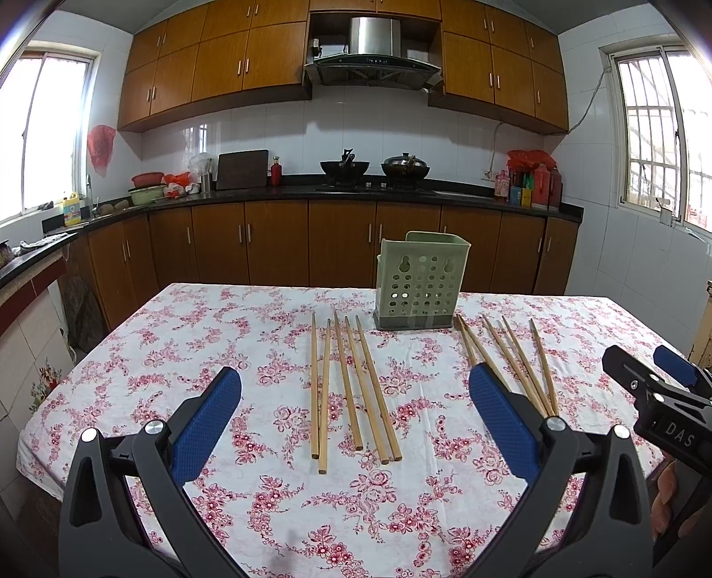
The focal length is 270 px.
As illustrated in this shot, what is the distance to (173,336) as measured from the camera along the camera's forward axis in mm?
348

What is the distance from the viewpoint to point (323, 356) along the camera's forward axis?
0.345 metres

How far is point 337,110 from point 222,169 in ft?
3.147

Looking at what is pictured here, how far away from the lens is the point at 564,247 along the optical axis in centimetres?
152.6

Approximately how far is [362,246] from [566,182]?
171.4 centimetres

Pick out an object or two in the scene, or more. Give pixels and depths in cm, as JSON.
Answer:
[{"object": "table", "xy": [223, 338], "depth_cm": 36.5}, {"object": "green perforated utensil holder", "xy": [421, 282], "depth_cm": 38.6}]

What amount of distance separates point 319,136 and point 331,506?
2.058m

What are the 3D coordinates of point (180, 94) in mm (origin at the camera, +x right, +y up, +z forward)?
(-1214, 1351, 1247)

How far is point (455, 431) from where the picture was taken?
23.4 centimetres

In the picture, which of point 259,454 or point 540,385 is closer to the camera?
point 259,454

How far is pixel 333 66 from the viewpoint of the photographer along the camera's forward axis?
4.110ft

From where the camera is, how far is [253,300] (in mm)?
476

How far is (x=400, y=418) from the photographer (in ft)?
0.832

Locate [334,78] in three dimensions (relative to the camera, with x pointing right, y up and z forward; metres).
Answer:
(-0.138, 1.434, 1.459)

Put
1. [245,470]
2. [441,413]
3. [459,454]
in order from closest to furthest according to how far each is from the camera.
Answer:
[245,470] → [459,454] → [441,413]

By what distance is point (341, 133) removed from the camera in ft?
5.764

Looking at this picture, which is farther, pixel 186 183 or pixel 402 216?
pixel 186 183

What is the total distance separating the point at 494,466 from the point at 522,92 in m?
2.180
